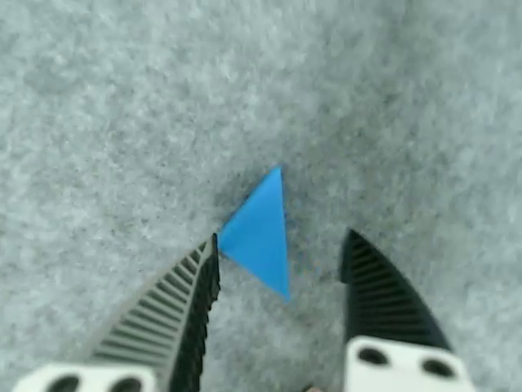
- how far is the spot at (x=56, y=253) from the light blue triangle at (x=260, y=233) in real life
Give it in mm. A rough figure will do. Number only.
= 73
- What's the z-distance of the light blue triangle at (x=260, y=233) from the camera? Give it in mm. A rough figure will do. Number only.
= 119
- How far away does the spot at (x=498, y=66) sit from the point where this was shot? Give it in mm. A rough figure will do. Number only.
= 122
- The spot at (x=292, y=254) vs the spot at (x=195, y=13): is the first one nearer the camera? Return a boolean.
= false
- How far does the camera sit from the spot at (x=291, y=347)? Give it in mm. A rough figure will do. Number only.
= 146
- Need depth of the spot at (x=56, y=253) from the camera. Give it in mm. A rough figure will do. Number only.
= 130
